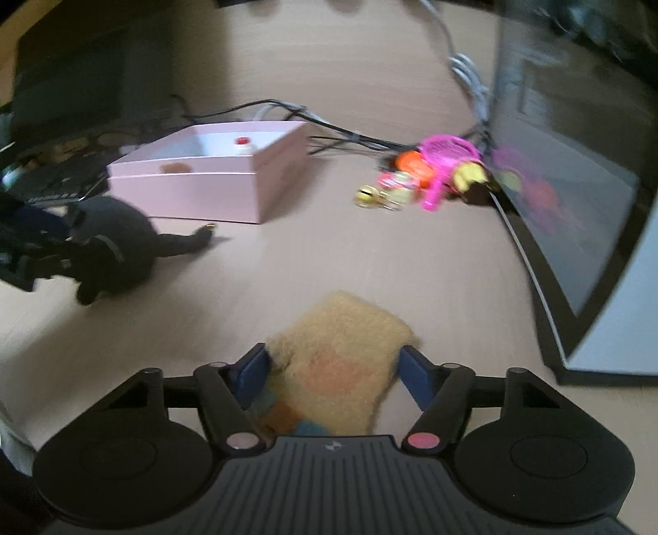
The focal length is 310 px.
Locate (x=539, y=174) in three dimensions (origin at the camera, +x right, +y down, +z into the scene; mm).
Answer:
(182, -95, 218)

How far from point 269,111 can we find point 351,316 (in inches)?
19.19

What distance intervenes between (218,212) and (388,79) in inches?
14.34

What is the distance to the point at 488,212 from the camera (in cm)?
34.5

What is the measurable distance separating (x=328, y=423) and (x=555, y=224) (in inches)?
8.08

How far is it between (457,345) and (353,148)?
421mm

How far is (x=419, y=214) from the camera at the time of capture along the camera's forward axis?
327 mm

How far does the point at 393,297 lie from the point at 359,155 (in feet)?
1.181

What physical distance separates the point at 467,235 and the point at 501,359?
0.160 metres

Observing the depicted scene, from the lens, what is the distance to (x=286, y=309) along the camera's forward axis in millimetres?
202

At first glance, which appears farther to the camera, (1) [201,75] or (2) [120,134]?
(2) [120,134]

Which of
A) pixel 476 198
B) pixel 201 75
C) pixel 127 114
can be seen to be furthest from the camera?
pixel 201 75

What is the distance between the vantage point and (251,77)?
47.0cm

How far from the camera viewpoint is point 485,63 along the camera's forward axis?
36.0 cm

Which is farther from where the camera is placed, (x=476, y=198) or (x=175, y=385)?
(x=476, y=198)

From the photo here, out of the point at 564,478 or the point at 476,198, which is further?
the point at 476,198

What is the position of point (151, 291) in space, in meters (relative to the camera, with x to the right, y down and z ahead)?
(-0.143, 0.008, 0.209)

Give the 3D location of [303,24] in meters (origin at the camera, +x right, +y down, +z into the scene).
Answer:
(-0.055, -0.443, 0.392)

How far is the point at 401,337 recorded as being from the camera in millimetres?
152

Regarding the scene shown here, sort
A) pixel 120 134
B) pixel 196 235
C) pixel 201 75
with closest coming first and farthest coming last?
pixel 196 235, pixel 201 75, pixel 120 134

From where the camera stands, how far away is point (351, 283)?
22.7cm

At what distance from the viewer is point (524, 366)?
0.546 ft

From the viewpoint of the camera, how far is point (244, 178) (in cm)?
26.3
